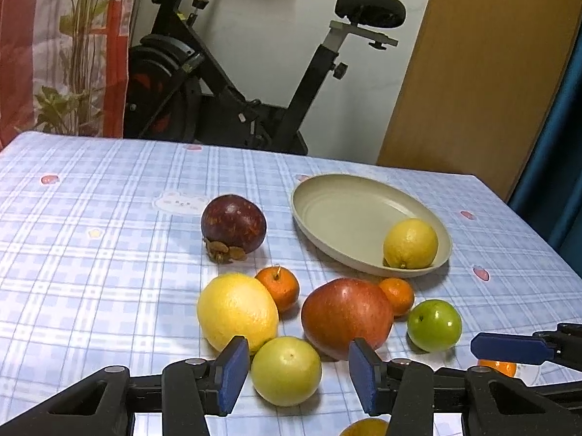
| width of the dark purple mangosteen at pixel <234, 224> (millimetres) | 58 |
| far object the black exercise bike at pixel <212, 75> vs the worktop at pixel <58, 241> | black exercise bike |
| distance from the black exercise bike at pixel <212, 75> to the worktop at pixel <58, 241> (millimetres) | 969 |
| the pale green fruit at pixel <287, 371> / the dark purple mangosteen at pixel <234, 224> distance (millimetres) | 143 |
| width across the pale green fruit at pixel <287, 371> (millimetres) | 46 |
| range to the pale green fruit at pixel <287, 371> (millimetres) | 216 |
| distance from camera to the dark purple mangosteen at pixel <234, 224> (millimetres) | 309 |
